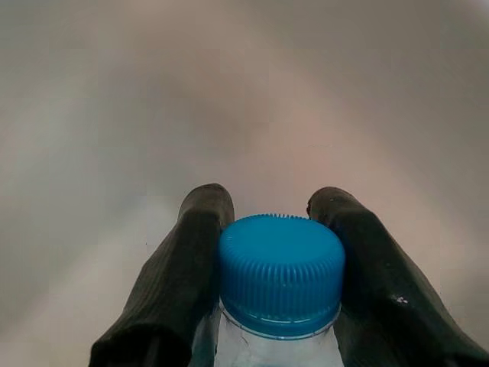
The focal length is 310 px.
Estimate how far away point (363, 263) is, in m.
0.06
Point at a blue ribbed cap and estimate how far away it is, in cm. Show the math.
Position in the image: (283, 261)
Endpoints: (275, 336), (285, 215)
Size in pixels = sqrt((285 - 275)^2 + (336 - 215)^2) = 121 px
Physical size ≈ 2.7 cm
Distance from the camera = focal length * physical size / size in pixels = 310 * 2.7 / 121 = 6.9 cm
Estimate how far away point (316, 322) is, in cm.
6.4
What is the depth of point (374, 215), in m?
0.07
